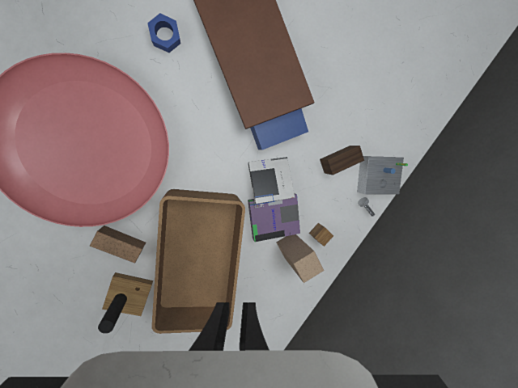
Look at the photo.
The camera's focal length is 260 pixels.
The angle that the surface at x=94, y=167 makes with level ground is 0 degrees.
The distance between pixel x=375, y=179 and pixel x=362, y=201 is 48 millimetres.
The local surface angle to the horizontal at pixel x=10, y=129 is 26 degrees.
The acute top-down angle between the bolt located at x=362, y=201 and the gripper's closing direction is 49 degrees.
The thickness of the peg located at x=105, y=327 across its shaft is 19 millimetres.
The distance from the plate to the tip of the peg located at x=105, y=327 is 68 millimetres.
